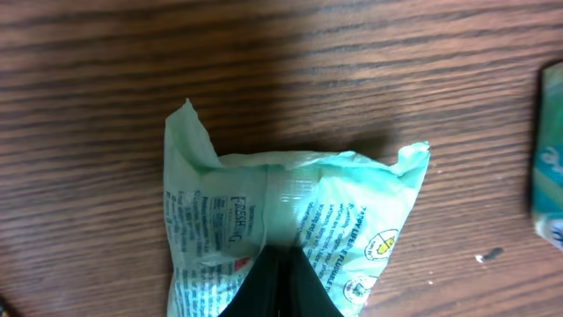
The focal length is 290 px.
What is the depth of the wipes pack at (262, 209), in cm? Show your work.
True size ≈ 7.7 cm
Endpoints: (164, 209), (411, 209)
Apparent size = 411 - 164 = 247 px
Depth = focal length * true size / apparent size = 290 * 7.7 / 247 = 9.0 cm
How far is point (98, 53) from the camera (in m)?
0.08
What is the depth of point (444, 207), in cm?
11.7
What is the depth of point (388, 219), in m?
0.09
